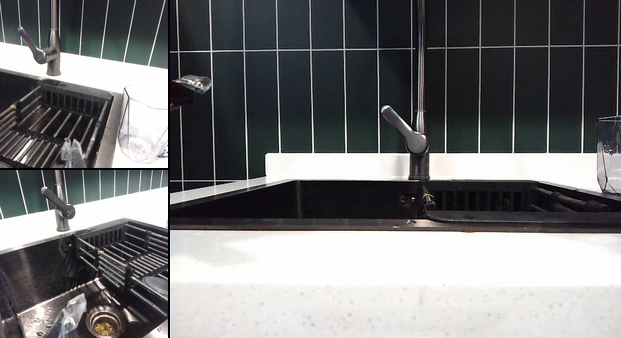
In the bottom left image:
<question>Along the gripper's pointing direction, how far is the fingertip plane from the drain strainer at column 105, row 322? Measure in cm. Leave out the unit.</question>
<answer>24.3</answer>
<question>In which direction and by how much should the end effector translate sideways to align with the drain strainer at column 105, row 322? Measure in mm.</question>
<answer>right by 79</answer>
